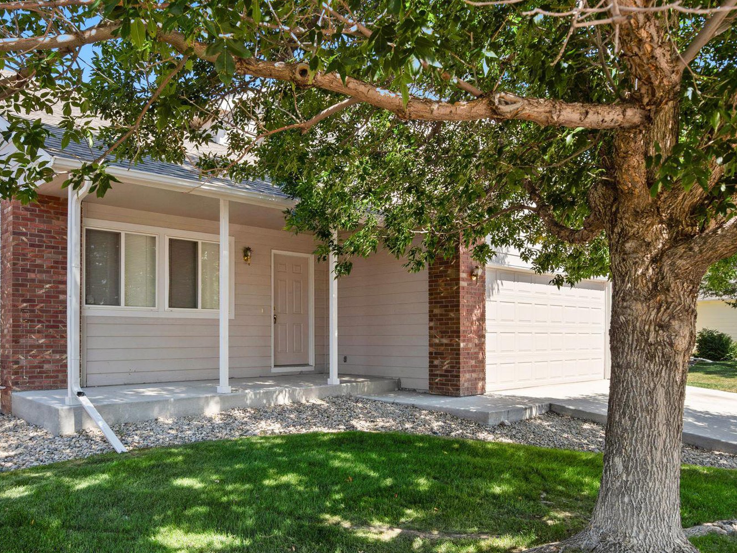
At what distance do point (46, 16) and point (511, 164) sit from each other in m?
3.29

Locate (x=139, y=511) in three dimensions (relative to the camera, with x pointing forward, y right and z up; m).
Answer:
(4.17, -1.62, -1.66)

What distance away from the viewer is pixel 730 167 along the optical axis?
126 inches

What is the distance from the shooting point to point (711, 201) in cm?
360

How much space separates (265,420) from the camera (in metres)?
7.61

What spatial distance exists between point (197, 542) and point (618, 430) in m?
2.70

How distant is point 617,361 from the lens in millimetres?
3718

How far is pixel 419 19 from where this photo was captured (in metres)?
2.79

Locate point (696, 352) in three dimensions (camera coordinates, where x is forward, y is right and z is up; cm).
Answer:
(2181, 1194, -276)

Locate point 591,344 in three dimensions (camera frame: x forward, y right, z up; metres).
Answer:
(12.94, 4.83, -1.48)

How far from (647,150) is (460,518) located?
2.77 m

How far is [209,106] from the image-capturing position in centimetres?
584

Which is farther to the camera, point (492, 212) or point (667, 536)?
point (492, 212)

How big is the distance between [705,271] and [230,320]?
810cm

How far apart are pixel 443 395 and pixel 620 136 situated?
666 cm

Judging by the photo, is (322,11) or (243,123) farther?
(243,123)

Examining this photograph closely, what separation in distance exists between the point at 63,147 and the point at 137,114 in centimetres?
167

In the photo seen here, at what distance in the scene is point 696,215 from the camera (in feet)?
12.0

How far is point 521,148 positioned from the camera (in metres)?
4.72

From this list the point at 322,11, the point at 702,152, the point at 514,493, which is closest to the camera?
the point at 702,152

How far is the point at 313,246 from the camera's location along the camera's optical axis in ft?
37.6

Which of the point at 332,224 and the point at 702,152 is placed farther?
the point at 332,224

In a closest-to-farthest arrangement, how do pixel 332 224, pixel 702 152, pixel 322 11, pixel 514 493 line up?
pixel 702 152 < pixel 322 11 < pixel 514 493 < pixel 332 224
